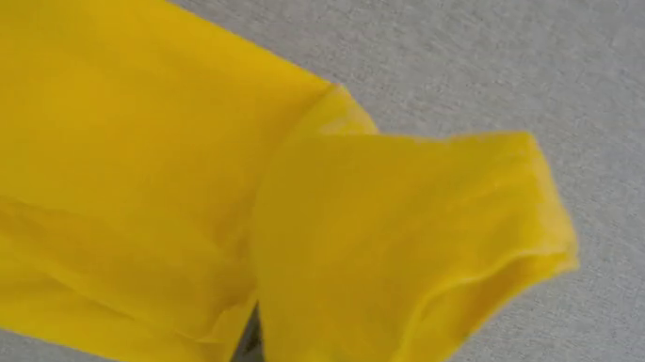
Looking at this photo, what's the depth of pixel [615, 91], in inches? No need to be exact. 8 in
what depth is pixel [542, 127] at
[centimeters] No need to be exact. 21 cm
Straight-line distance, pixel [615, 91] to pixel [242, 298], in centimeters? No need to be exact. 18 cm
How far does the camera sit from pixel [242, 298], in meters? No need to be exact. 0.17 m
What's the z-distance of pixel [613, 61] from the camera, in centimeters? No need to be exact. 21 cm
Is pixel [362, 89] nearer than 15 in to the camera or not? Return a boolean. True
